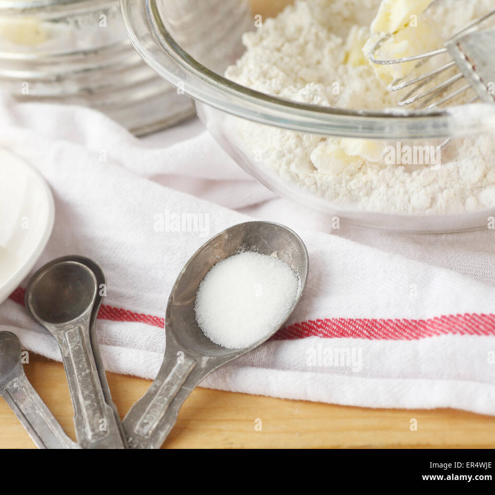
Question: Measure the small measuring spoon at [189, 335] to the measuring spoon handle at [87, 389], straight line. (Unit: m) Tell me briefly.
Answer: My estimate is 0.037 m.

Question: What is the distance between the camera and the small measuring spoon at [189, 335] in m? Tell me briefly.
Answer: The depth is 0.338 m.

